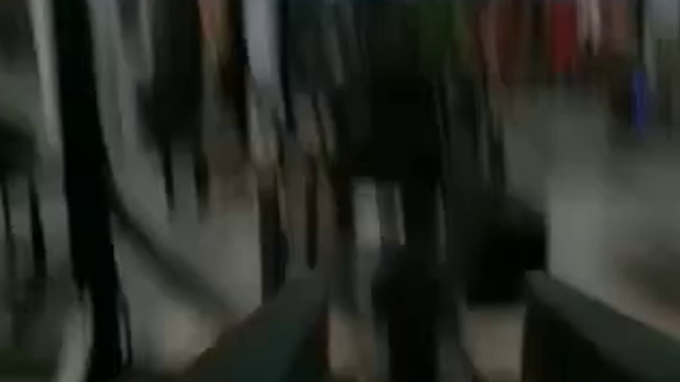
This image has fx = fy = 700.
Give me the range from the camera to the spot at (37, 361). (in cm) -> approximately 80.2 cm
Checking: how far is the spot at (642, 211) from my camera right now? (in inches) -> approximately 146.9 in
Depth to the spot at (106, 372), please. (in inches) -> approximately 31.6 in
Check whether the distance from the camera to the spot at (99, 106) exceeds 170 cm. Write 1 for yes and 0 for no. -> 0
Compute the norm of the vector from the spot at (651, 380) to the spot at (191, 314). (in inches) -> approximately 31.8 in
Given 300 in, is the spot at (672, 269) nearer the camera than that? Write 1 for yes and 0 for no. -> 1
